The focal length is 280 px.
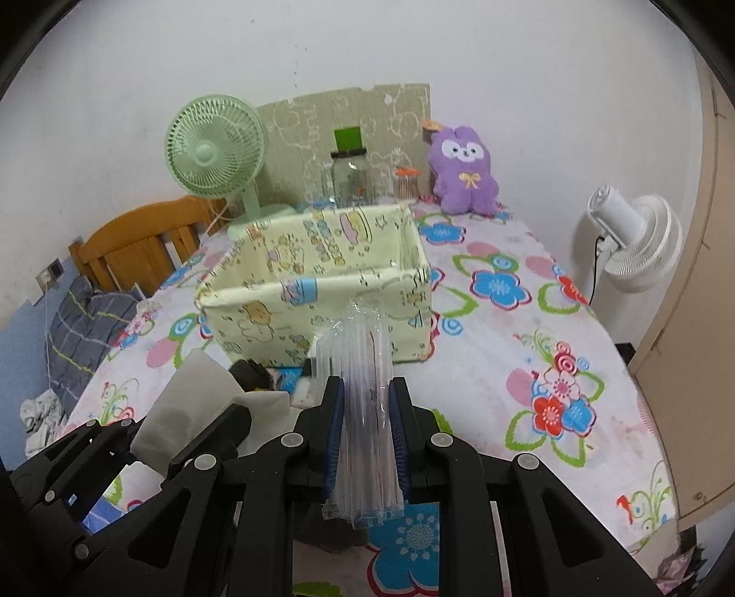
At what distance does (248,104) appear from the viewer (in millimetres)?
359

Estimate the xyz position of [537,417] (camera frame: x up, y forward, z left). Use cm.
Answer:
(-8.5, 19.2, -14.2)

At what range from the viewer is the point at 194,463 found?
0.202 feet

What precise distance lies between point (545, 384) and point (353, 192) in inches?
18.60

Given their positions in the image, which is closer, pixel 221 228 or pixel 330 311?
pixel 330 311

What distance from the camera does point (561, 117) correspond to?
1.466 feet

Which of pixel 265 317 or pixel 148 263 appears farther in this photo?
pixel 148 263

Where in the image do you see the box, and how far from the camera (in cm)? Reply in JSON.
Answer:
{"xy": [276, 294], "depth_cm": 19.8}

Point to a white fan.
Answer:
[639, 239]

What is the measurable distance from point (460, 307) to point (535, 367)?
11.1 centimetres

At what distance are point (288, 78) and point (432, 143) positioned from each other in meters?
0.372

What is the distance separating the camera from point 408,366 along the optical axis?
25.4 centimetres

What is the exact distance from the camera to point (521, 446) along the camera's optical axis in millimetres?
176

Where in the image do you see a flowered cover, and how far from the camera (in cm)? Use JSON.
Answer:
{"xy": [528, 322], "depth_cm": 27.4}

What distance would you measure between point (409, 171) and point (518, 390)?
0.481 meters

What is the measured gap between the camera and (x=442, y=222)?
0.497 metres

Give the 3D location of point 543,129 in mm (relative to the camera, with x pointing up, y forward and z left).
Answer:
(458, 481, -441)

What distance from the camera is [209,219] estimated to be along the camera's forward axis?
669 millimetres

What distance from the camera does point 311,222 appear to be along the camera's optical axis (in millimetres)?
313

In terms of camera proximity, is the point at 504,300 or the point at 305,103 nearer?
the point at 504,300
